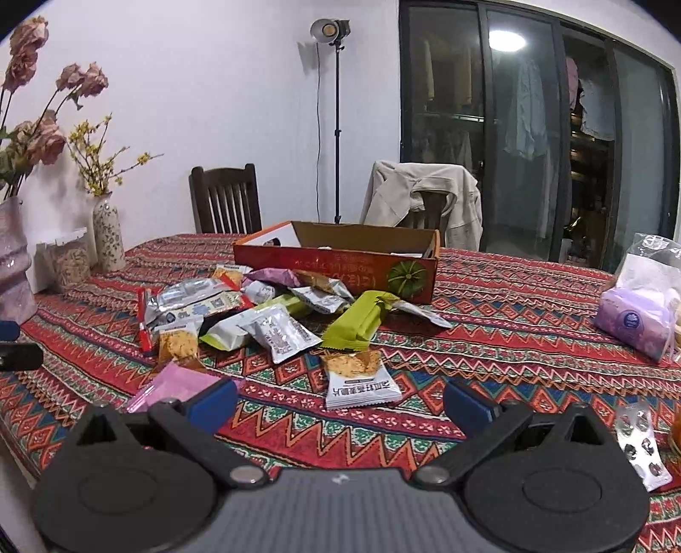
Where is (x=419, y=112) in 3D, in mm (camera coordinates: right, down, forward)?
(528, -1321, 1810)

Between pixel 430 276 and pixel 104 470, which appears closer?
pixel 104 470

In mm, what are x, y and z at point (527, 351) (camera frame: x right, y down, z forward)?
(217, 51, 320)

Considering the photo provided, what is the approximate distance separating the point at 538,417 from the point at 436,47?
2429 mm

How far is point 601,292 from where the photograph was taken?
0.494 metres

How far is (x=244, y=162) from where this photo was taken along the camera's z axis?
4.051 ft

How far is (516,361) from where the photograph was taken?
0.303 meters

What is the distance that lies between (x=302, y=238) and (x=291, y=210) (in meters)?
1.076

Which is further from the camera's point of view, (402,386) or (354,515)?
(402,386)

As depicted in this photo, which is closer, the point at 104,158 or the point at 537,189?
the point at 104,158

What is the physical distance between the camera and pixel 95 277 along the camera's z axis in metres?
0.547

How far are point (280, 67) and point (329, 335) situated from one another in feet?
5.452

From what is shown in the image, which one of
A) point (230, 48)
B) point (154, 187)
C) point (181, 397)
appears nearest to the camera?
point (181, 397)

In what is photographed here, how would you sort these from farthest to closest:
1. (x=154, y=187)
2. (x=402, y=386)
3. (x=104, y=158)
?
(x=154, y=187)
(x=104, y=158)
(x=402, y=386)

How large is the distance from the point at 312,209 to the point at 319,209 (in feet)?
0.214

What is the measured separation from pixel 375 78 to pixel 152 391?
2.096 m

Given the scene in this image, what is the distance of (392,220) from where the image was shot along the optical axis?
134.2 centimetres

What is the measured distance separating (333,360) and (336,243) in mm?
417

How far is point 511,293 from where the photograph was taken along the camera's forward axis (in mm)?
477

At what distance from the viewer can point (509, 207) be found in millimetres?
2082

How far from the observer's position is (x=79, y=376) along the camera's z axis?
0.852 ft

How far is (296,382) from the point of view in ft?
0.931

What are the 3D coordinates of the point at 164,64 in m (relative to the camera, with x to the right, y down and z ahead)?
(-0.586, -0.800, 0.681)
